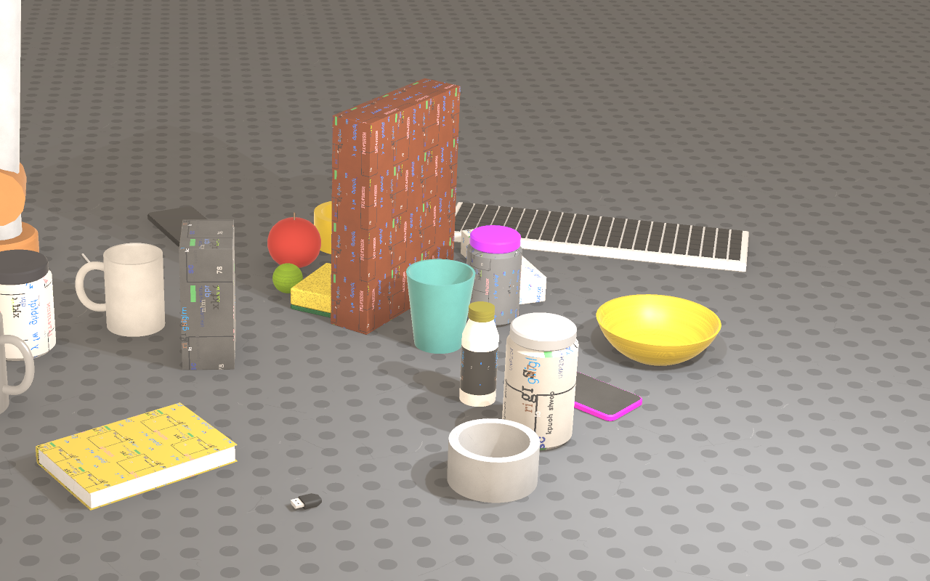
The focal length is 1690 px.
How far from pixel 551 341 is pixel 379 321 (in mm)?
387

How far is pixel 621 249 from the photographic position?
7.823ft

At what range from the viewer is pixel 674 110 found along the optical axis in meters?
3.053

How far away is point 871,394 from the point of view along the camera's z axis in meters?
2.025

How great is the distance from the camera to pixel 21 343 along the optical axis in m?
1.863

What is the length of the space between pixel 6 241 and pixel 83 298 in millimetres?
229

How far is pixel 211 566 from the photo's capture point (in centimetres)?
162.8

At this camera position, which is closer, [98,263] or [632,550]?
[632,550]

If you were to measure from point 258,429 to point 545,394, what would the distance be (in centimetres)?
32.5

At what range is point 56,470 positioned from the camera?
1.764 metres

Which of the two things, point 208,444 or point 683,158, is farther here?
point 683,158

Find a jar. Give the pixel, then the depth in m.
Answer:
(496,269), 2.120 m

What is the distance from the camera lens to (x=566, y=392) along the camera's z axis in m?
1.843

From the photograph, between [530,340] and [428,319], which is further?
[428,319]

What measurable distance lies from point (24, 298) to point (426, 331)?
48.0cm

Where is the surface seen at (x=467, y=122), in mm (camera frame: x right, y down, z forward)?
(4, -293, 2938)

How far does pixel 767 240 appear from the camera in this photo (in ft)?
8.134

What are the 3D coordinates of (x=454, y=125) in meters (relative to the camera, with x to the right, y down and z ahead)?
(-0.014, -0.214, 2.184)
